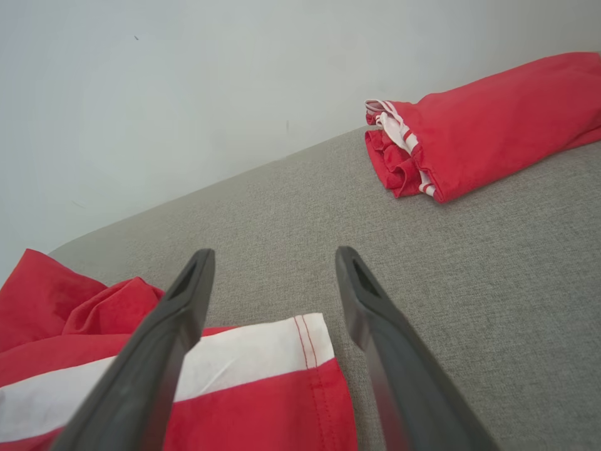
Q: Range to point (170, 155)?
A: The estimated depth of point (170, 155) from the camera is 61.8 cm.
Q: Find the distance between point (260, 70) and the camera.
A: The estimated depth of point (260, 70) from the camera is 51.7 cm.
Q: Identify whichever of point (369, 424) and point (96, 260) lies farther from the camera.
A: When point (369, 424) and point (96, 260) are compared by camera distance, the farther is point (96, 260).
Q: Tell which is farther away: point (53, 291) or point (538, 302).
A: Of point (53, 291) and point (538, 302), the one with the larger depth is point (53, 291).
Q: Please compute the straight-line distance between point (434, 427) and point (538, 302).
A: A straight line from point (434, 427) to point (538, 302) would be 14.8 cm long.
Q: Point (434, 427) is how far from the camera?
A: Measured from the camera, point (434, 427) is 5.6 cm away.
